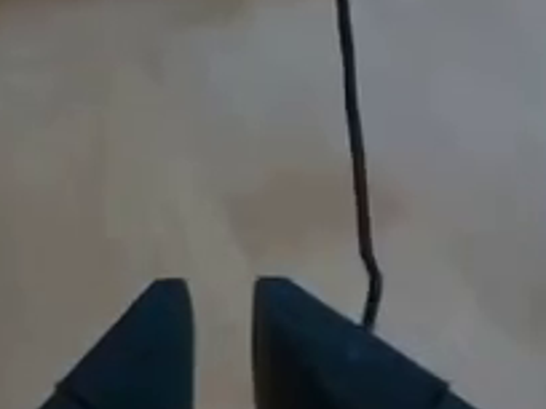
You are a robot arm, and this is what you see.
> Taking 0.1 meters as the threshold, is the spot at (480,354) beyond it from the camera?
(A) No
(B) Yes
B
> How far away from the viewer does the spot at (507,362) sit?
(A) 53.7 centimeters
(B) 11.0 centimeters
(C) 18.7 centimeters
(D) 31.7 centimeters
C
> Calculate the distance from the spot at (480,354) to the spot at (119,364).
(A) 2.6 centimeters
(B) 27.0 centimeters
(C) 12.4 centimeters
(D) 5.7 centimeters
C
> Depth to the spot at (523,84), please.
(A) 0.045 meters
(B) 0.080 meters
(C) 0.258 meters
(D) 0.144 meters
C
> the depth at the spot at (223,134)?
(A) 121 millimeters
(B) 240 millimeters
B
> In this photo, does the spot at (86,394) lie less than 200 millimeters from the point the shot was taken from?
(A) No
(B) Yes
B
